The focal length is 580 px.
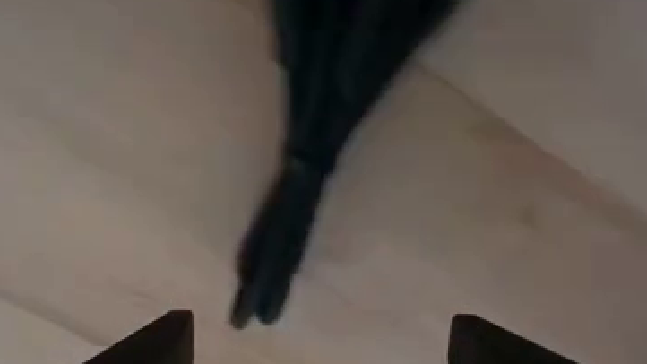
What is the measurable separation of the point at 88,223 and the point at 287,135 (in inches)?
2.93

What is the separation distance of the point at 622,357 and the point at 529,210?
6.1 centimetres

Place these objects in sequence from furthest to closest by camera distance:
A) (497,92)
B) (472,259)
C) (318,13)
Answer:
(472,259), (497,92), (318,13)

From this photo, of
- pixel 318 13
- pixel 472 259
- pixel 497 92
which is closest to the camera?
pixel 318 13

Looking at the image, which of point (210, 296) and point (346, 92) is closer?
point (346, 92)

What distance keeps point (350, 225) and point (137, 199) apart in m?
0.063

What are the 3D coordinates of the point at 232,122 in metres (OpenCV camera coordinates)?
(-0.025, -0.015, 0.155)

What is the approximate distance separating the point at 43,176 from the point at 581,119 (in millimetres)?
147

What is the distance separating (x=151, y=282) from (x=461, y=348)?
0.113 metres

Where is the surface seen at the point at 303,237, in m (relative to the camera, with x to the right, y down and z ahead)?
(-0.005, 0.015, 0.151)

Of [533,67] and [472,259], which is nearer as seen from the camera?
[533,67]

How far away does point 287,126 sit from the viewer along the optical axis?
0.141 meters

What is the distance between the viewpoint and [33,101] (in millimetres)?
157

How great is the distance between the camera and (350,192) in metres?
0.162

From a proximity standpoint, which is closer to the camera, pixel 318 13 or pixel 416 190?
pixel 318 13

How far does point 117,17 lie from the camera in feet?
0.478

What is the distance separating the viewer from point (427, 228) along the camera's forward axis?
0.540ft

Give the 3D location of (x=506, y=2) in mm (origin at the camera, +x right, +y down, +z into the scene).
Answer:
(41, -40, 138)

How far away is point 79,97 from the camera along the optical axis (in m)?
0.156

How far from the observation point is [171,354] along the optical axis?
0.083 meters

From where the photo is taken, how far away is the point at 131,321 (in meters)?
0.189

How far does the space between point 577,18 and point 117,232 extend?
0.444 feet

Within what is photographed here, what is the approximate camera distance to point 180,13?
0.145 metres
